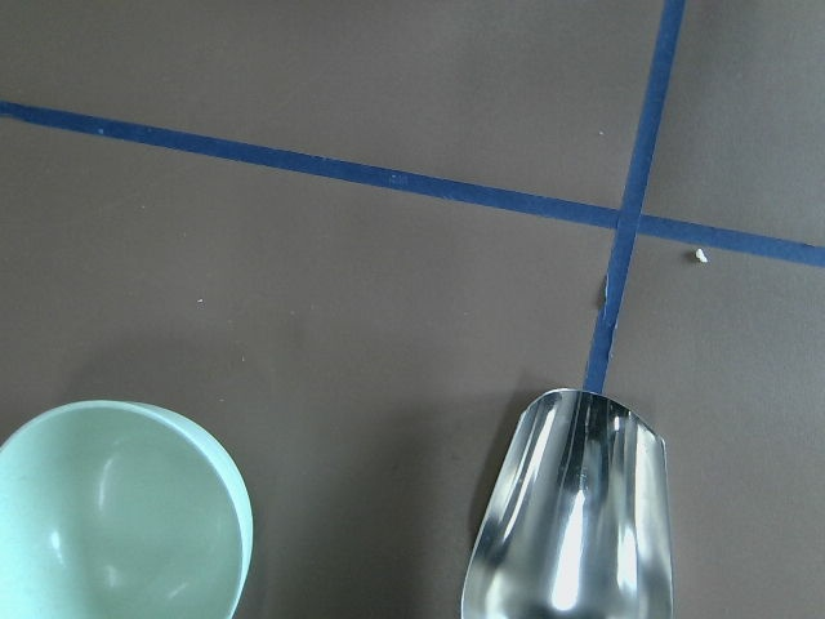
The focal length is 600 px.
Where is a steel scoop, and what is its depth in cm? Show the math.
Position in the image: (574, 535)
Endpoints: (489, 504), (667, 504)
Size in the image = 667 − 489 = 178 px
Real size ≈ 8.9 cm
Distance = focal length × real size ÷ size in the image = 600 × 8.9 ÷ 178 = 30.0 cm
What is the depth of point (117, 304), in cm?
33.0
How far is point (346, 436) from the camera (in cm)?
32.0
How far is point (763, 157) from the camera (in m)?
0.297
